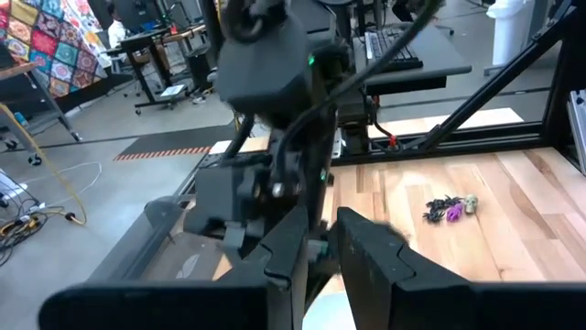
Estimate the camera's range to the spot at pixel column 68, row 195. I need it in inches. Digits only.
107.6
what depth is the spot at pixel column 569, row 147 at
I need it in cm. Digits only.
52.0
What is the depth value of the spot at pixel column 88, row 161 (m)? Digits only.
3.302
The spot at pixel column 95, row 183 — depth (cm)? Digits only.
281.4
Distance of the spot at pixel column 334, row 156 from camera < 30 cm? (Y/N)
N.
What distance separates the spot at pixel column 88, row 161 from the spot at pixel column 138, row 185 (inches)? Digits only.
46.5
